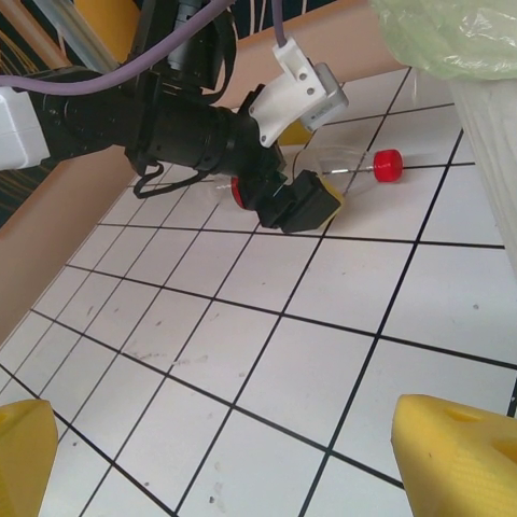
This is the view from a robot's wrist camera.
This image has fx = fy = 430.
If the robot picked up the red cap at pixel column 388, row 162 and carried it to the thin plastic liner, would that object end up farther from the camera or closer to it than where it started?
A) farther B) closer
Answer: B
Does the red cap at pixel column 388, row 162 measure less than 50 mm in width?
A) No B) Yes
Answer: B
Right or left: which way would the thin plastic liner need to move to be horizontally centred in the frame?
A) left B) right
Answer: A
